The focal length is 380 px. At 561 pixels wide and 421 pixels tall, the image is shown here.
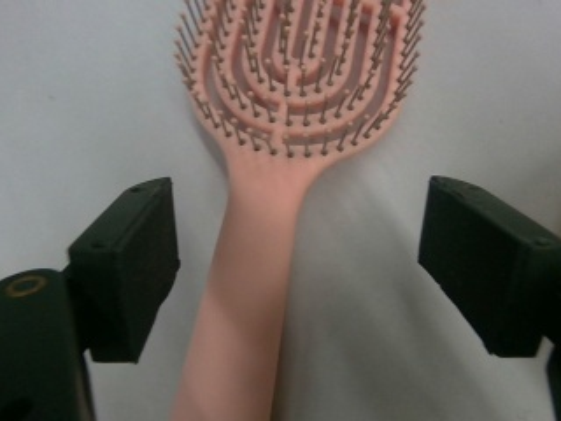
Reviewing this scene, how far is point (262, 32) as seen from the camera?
0.121 m

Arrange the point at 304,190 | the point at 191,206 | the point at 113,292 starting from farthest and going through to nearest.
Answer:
the point at 191,206
the point at 304,190
the point at 113,292

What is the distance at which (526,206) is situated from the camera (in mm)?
127

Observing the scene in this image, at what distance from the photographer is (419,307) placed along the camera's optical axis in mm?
124

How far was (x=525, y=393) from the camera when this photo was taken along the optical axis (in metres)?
0.121

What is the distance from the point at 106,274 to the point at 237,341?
0.149 feet

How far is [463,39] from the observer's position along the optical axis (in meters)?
0.133

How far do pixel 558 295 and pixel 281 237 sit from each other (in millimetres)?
62

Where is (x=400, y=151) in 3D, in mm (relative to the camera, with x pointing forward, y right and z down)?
(130, 41, -20)

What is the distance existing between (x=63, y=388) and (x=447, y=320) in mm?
113

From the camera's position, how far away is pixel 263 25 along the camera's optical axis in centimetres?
12.1

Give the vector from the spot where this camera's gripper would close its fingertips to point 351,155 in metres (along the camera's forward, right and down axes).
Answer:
(0.001, 0.014, -0.023)

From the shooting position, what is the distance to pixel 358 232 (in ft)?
0.418

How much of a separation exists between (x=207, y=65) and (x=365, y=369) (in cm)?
11.1

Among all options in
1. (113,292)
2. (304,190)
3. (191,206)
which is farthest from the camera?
(191,206)

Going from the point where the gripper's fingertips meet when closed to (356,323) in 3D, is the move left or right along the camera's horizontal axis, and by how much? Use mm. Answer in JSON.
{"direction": "right", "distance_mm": 18}

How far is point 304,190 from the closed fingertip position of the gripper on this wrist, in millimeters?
13

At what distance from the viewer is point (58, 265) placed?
0.128 metres

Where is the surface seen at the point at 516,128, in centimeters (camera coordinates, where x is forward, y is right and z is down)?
(12.9, 8.0, -2.8)

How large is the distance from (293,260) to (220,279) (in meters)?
0.031

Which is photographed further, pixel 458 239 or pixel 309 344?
pixel 309 344

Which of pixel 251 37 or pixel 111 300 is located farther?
pixel 251 37

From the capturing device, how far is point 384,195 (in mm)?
128

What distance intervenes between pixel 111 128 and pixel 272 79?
2.38 inches

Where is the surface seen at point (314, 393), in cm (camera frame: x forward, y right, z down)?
(12.2, 1.1, 5.9)

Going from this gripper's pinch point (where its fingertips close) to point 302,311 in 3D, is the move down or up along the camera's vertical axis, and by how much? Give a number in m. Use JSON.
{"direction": "down", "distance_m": 0.027}

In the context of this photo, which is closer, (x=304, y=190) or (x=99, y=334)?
(x=99, y=334)
